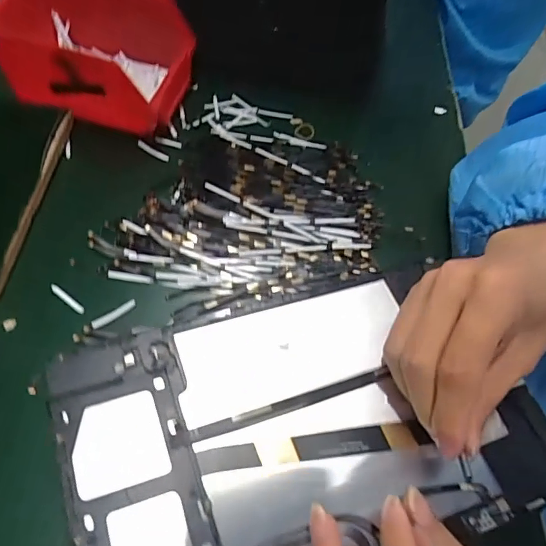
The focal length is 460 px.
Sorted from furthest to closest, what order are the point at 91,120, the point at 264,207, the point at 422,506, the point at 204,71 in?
1. the point at 204,71
2. the point at 91,120
3. the point at 264,207
4. the point at 422,506

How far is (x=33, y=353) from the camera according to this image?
0.29 metres

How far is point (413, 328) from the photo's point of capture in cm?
21.9

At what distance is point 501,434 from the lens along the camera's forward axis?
235 mm

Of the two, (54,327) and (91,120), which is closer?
(54,327)

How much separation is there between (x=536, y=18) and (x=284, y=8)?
1.936 feet

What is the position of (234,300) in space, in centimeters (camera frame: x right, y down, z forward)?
(-2.7, 2.0, 32.5)

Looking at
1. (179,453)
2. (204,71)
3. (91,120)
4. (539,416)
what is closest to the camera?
(179,453)

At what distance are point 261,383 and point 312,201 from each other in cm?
19.2

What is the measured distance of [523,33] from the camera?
2.682ft

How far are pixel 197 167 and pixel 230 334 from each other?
0.19 metres

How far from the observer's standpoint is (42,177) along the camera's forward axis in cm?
36.2

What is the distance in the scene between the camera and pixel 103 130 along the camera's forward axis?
1.382 feet

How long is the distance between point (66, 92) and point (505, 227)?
349 millimetres

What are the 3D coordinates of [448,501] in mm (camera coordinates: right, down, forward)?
(84, 110, 213)

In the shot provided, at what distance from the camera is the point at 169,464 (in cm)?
20.8

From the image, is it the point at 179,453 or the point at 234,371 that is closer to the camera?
the point at 179,453

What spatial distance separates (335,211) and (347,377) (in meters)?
0.17

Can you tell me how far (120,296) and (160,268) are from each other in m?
0.04

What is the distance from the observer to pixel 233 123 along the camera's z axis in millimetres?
439

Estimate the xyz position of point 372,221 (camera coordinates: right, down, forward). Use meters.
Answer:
(0.079, -0.039, 0.378)

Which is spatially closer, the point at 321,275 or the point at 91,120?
the point at 321,275

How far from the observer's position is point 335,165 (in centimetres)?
41.8
